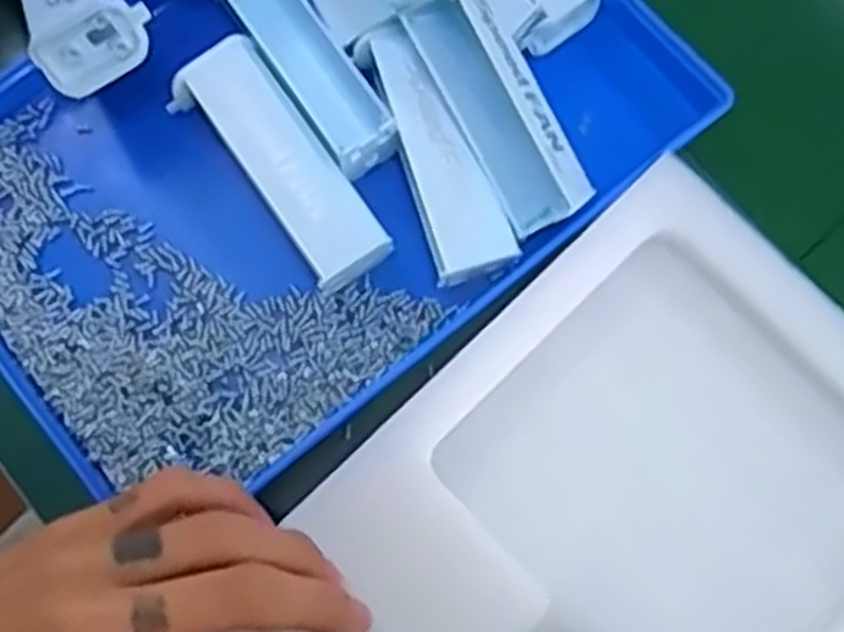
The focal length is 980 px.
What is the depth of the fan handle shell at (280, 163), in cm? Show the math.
Endpoints: (199, 56), (358, 277)
True span ≈ 10.6 cm
Apparent span = √((358 - 199)² + (277 - 56)²) = 272 px
Distance from the camera = focal length × true span / apparent span = 980 × 10.6 / 272 = 38.2 cm
